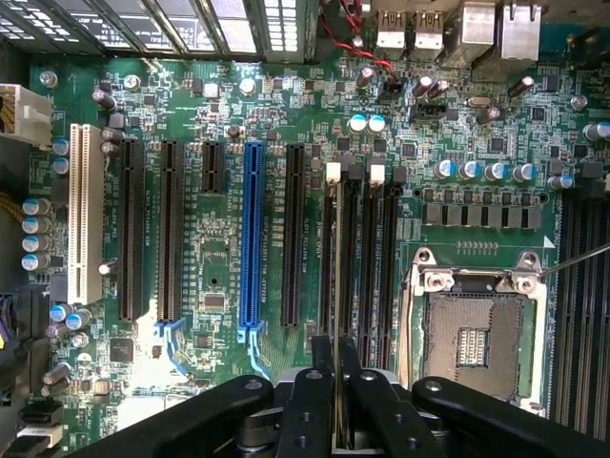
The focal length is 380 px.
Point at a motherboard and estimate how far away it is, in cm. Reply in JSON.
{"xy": [268, 207], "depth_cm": 19.2}
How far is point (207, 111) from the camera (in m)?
0.19
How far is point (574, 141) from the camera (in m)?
0.19
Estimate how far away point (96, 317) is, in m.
0.19
